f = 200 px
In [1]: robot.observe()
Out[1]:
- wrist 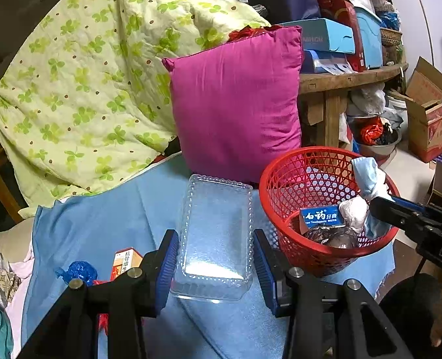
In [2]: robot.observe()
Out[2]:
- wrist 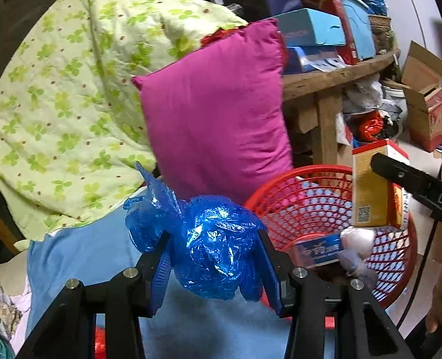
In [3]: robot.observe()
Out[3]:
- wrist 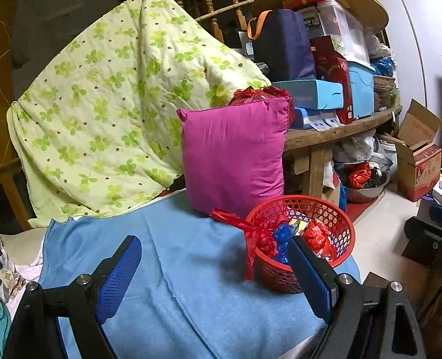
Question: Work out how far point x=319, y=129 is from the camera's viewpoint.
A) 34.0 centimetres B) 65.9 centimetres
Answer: B)

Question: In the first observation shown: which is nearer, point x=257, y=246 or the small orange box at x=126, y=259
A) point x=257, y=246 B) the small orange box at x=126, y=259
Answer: A)

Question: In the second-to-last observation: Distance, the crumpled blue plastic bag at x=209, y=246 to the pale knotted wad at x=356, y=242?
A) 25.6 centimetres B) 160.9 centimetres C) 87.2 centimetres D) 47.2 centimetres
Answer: A)

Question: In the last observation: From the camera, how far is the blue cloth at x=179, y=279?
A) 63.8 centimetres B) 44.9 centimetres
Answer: B)

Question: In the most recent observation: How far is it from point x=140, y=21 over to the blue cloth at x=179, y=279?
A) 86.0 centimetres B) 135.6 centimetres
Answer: B)

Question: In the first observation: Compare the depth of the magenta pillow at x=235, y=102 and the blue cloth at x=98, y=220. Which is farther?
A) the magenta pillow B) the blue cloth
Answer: B)

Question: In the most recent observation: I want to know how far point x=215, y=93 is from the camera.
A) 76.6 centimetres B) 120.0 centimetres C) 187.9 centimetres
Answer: A)

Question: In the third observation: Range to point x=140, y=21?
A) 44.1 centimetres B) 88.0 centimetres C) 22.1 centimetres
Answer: B)

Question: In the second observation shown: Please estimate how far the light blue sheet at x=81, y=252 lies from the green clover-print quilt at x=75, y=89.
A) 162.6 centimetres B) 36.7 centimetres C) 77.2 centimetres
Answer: C)

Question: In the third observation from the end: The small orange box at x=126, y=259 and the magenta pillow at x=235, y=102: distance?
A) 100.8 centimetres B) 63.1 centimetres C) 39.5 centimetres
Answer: C)

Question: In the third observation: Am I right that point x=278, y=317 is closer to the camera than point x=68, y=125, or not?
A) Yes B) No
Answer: A)

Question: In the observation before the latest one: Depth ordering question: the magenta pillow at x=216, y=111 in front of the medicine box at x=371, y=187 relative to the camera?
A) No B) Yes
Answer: A)

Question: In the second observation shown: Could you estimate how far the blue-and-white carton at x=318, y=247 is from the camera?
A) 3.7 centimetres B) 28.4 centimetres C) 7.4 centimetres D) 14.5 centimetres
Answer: B)

